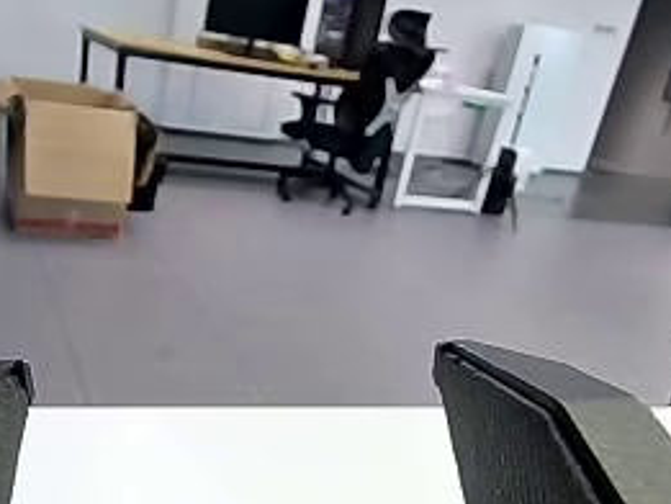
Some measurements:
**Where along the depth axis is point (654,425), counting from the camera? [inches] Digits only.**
2.9

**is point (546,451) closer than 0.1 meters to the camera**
yep

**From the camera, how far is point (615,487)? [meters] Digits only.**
0.064

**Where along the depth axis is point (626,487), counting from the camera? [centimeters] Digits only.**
6.5

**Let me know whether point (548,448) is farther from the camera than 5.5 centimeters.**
yep

